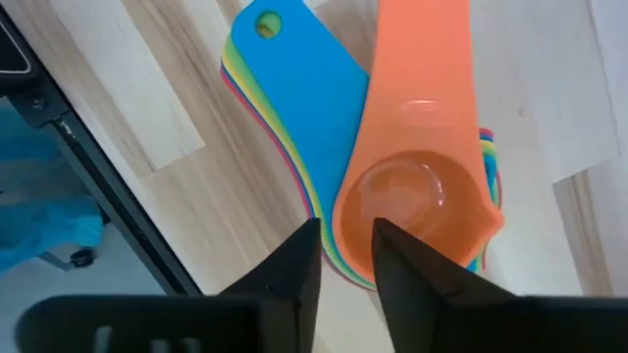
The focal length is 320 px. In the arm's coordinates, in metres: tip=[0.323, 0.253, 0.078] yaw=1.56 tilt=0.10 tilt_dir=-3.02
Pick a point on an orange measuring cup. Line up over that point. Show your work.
Orange measuring cup: pixel (417, 196)
Spot straight below the gripper: (347, 220)
Offset right in the image ≈ 0.028 m
Offset up in the image ≈ 0.006 m
Image right, in the arm's axes = (cos(yaw), sin(yaw)) = (cos(1.56), sin(1.56)) = (0.011, 1.000)
Image up, in the arm's axes = (-sin(yaw), cos(yaw)) = (-1.000, 0.011)
Move = offset right × image right + offset up × image up = 0.028 × (0.011, 1.000) + 0.006 × (-1.000, 0.011) = (-0.006, 0.028) m
Goal = tip + move = (0.323, 0.253) + (-0.006, 0.028) = (0.317, 0.281) m
Length of the move = √((-0.006)² + 0.028²) = 0.029 m
Lined up before the move (within 0.02 m)? 0.029 ≥ 0.02, so no
